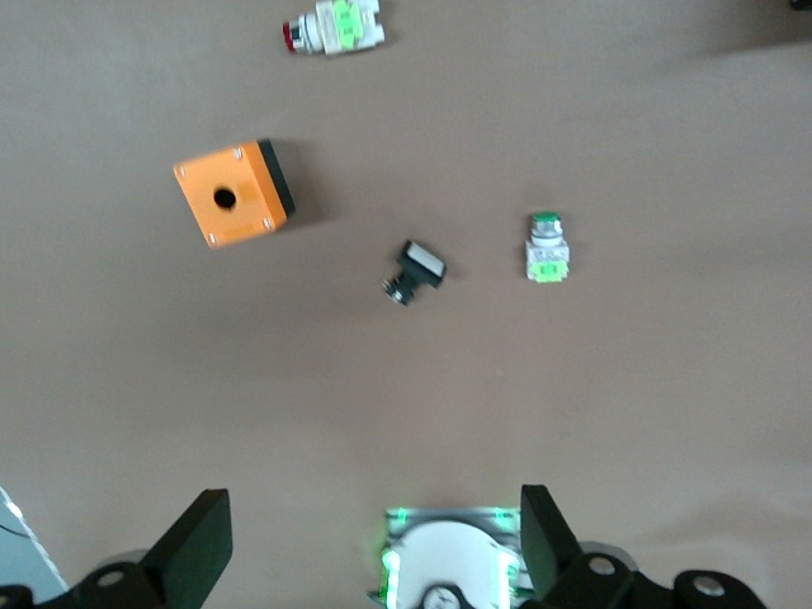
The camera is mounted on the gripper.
Given the wrist camera frame, should the end effector be moved up or down to point directly at the orange box at pixel (231, 193)?
up
What lateral offset do the fingertips have to make up to be aligned with the orange box at pixel (231, 193)? No need to be exact.
left 0.15 m
Estimate how much forward motion is left before the fingertips draw level with the red button at pixel (334, 26). No need to be exact.
approx. 0.26 m
Camera view: the red button at pixel (334, 26) left or right of the gripper?
left
